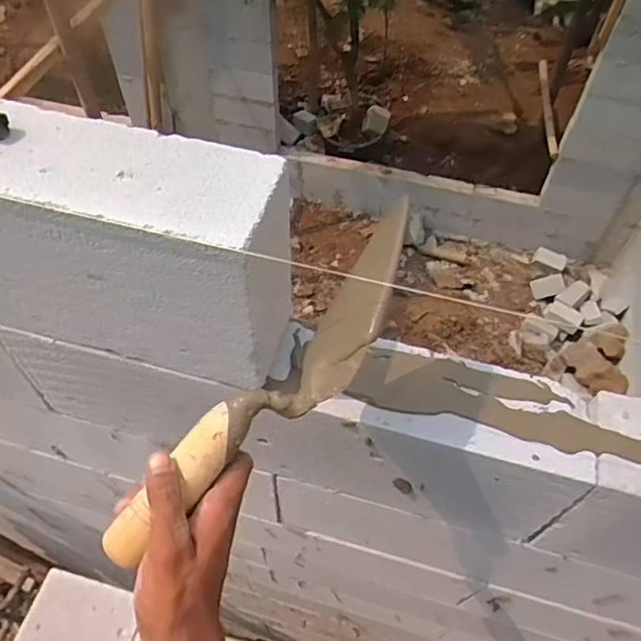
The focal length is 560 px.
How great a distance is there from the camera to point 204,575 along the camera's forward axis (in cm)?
35.1

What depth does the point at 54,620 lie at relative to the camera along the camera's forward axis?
3.379ft

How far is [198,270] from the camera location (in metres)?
0.409

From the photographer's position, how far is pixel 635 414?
1.770 feet

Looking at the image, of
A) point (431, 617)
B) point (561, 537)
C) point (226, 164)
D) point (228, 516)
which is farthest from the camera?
point (431, 617)

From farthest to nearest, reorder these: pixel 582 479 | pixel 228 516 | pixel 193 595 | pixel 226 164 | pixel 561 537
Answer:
pixel 561 537
pixel 582 479
pixel 226 164
pixel 228 516
pixel 193 595

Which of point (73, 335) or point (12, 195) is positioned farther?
point (73, 335)

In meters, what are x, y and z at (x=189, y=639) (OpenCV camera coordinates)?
(-0.080, 0.194, 0.343)

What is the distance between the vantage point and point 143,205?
1.304 feet

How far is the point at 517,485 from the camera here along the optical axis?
0.542 metres

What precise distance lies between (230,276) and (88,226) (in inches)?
4.22

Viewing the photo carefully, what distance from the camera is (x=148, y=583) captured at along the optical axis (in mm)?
339

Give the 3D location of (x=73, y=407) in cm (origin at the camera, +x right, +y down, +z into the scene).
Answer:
(-31.8, 11.3, 72.8)

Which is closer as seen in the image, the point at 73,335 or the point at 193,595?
the point at 193,595

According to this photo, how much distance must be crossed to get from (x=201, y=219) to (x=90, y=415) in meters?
0.451

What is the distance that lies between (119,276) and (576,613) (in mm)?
800

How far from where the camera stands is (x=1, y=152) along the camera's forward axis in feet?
1.397

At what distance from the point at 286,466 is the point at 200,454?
0.315 m

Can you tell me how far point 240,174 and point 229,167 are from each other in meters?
0.011

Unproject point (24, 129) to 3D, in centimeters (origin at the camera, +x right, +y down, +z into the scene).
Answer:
(-23.3, -15.1, 44.4)

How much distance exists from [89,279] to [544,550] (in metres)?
0.574

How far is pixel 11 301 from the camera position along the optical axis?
54.1 centimetres
